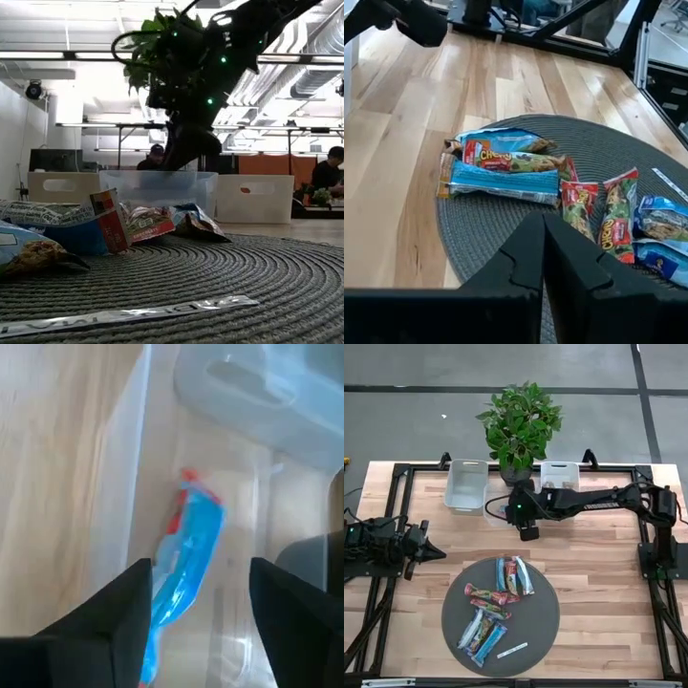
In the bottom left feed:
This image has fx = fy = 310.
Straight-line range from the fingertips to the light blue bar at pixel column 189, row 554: 69 mm.
